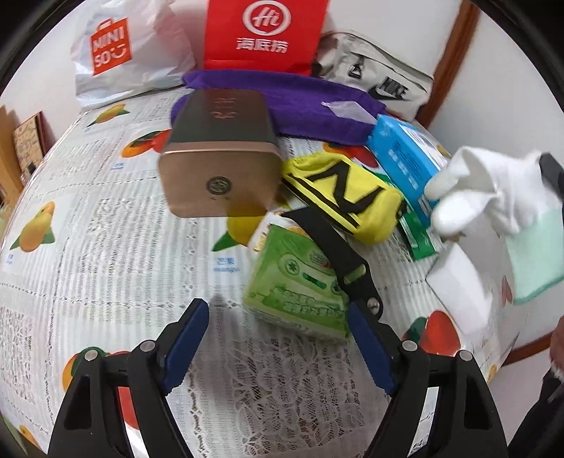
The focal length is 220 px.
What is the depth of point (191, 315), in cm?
9.4
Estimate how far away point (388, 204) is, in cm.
14.9
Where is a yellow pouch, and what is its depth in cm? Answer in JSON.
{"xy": [367, 207], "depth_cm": 15.1}
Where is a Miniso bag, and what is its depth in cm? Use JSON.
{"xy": [408, 93], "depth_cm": 37.4}
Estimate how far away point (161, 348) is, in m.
0.07
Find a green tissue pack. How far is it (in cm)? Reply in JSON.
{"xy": [292, 290], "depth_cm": 11.5}
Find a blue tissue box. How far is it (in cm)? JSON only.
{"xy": [408, 155], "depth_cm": 20.4}
